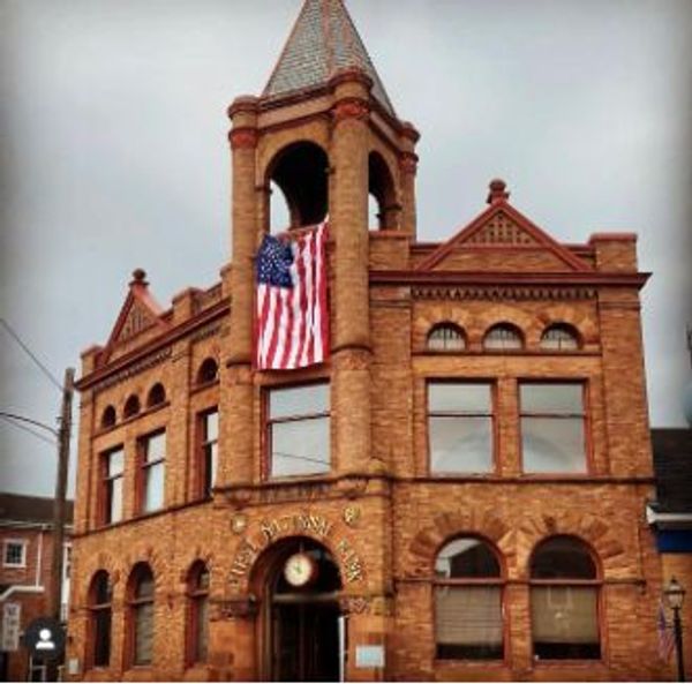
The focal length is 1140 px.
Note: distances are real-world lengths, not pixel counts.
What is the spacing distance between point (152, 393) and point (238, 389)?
19.7 feet

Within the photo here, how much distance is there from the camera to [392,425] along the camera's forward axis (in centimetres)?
2492

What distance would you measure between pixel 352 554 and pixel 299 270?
6.61 m

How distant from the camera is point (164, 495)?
97.5 feet

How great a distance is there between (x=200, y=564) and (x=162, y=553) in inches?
69.5

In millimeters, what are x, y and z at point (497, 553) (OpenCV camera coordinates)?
(3247, 4519, 24375)

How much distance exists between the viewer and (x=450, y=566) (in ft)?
79.8

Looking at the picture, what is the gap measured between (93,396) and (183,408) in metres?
6.35

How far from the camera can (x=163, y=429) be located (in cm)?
3052

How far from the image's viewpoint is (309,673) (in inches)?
1005

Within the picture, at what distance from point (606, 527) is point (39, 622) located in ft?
38.7

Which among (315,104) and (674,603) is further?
(315,104)

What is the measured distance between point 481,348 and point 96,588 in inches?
558

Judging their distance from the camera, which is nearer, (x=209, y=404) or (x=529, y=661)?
(x=529, y=661)

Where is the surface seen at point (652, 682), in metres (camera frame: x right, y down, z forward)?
(6.26, 6.96, 23.28)

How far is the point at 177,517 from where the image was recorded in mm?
28781

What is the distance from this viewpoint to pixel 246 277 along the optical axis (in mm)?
26703

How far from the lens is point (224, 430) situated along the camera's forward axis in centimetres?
2638

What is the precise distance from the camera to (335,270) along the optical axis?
84.5ft

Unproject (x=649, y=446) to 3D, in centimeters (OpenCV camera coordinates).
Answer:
(664, 229, 2488)
